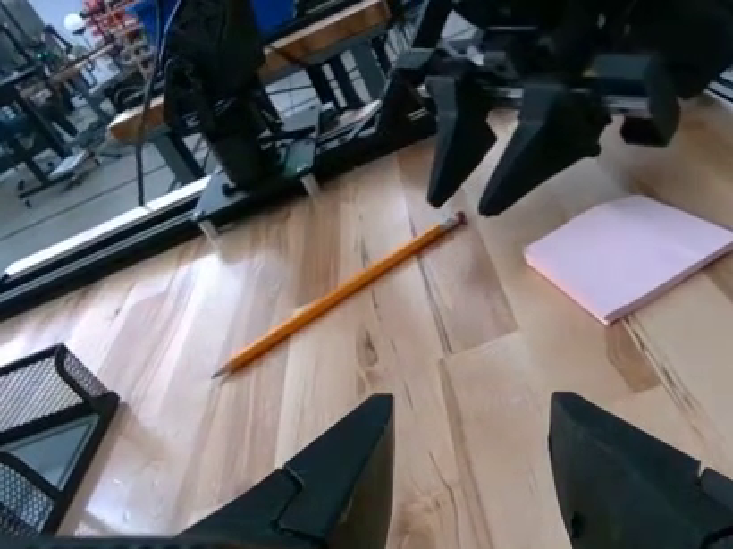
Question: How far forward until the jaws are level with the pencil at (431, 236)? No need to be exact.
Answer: Close to 29 cm.

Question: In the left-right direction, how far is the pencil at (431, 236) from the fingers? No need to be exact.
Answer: 1 cm left, more or less.

